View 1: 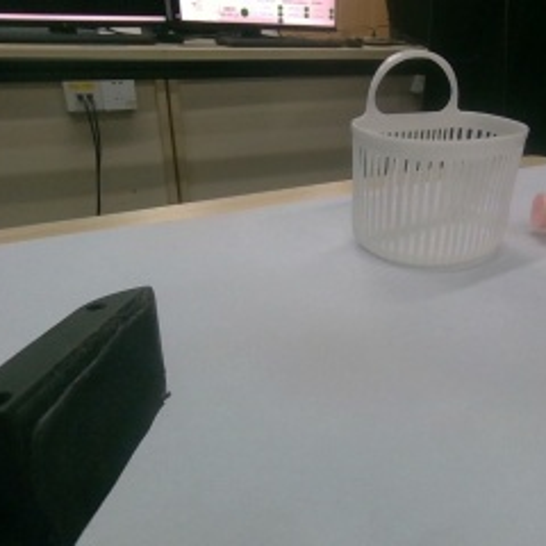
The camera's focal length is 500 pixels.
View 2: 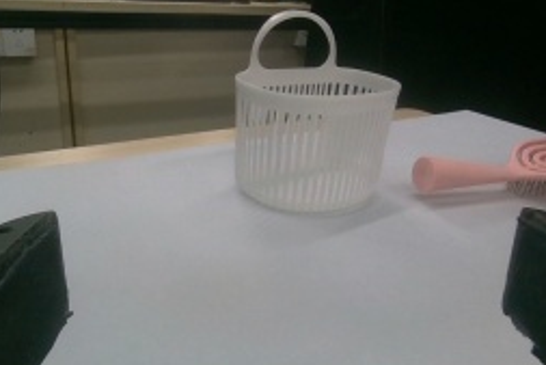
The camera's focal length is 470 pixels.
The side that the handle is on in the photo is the right.
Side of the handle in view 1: right.
